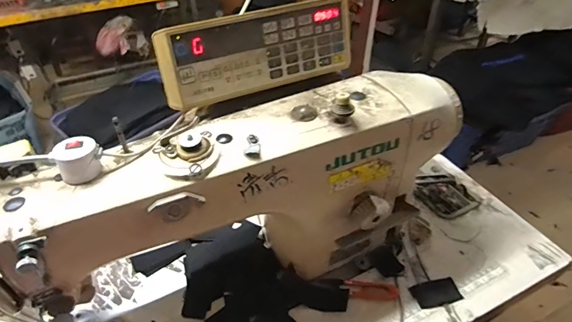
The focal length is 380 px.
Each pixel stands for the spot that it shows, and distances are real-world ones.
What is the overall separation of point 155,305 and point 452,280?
391 millimetres

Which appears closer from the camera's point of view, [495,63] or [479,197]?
[479,197]

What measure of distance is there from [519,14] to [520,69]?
23.7 cm

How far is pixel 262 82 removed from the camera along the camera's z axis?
0.42 meters

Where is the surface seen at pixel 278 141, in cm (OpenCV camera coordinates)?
(-0.8, -1.9, 37.4)

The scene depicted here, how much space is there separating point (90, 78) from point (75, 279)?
1.75 meters

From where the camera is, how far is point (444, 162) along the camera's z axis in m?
0.70

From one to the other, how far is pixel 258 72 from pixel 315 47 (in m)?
0.08

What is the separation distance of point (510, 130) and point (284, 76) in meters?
1.40

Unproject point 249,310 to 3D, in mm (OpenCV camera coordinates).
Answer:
(-48, 189, 488)

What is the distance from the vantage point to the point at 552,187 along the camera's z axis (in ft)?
5.25

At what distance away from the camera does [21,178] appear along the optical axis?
33.6cm

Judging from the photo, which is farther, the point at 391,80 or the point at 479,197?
the point at 479,197

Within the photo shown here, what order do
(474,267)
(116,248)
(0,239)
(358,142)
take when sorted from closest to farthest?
(0,239) < (116,248) < (358,142) < (474,267)

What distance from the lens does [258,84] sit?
16.40 inches

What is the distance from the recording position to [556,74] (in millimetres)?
1631

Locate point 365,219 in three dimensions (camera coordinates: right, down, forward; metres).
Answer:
(0.091, 0.068, 0.456)

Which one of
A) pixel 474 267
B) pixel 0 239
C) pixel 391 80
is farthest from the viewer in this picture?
pixel 474 267

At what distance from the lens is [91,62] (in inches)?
89.24

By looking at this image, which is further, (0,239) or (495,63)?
(495,63)

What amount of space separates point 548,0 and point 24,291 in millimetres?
1856

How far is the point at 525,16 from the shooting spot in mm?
1544

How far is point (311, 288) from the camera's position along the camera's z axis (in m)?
0.50
